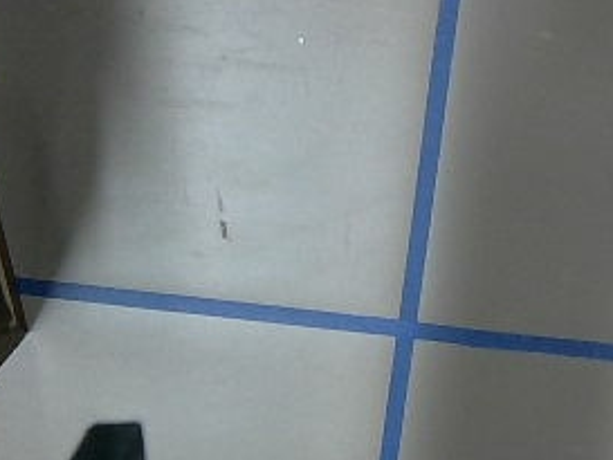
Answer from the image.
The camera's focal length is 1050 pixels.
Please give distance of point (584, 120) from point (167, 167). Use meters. The distance from point (584, 120) to point (167, 167) is 0.211 meters.
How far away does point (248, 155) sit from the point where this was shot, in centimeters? Relative to the camera, point (248, 155) sits at a depth of 53.4 centimeters.
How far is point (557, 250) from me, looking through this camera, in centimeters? From where the picture was taken, point (557, 250) is about 53.5 centimeters away.
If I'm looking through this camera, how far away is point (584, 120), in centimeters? Point (584, 120) sits 51.3 centimeters from the camera.
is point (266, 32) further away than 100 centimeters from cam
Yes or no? No.
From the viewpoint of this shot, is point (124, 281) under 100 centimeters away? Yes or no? Yes.
